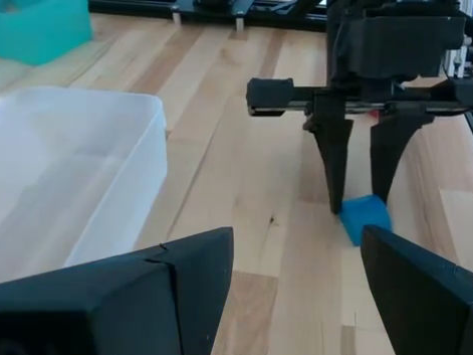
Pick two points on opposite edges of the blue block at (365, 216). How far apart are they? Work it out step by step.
True size: about 3.6 cm
Edges: (344, 226), (386, 207)
Size in the image = sqrt((386 - 344)^2 + (226 - 207)^2) = 46 px
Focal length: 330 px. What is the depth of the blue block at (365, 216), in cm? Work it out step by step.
Distance = focal length * true size / size in the image = 330 * 3.6 / 46 = 25.8 cm
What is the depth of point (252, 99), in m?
0.23
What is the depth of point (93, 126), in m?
0.28
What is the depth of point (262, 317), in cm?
20.9
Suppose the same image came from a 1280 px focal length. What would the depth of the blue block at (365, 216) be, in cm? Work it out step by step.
Distance = focal length * true size / size in the image = 1280 * 3.6 / 46 = 100.2 cm
